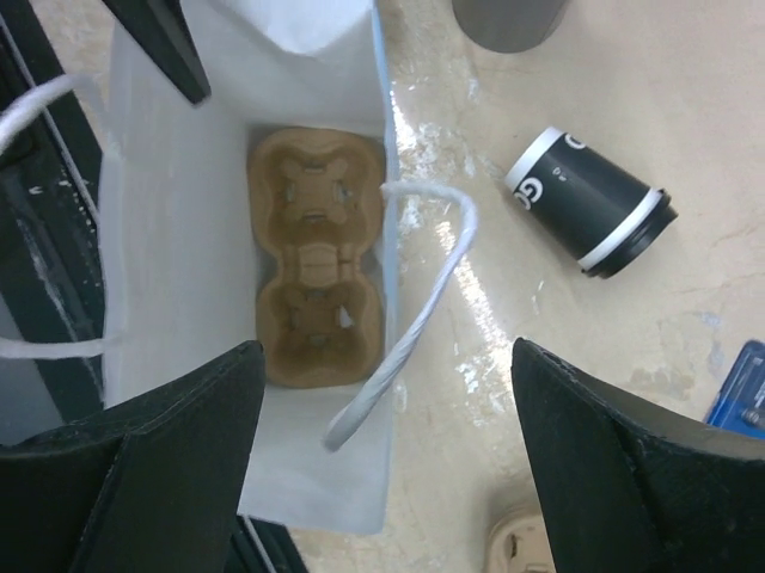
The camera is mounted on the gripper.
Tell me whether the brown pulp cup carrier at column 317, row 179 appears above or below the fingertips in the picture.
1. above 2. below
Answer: 1. above
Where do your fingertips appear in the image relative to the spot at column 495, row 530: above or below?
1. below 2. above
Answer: 2. above
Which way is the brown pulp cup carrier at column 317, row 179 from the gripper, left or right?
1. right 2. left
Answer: 2. left
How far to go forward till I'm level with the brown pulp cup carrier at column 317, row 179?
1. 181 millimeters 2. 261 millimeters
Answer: 2. 261 millimeters
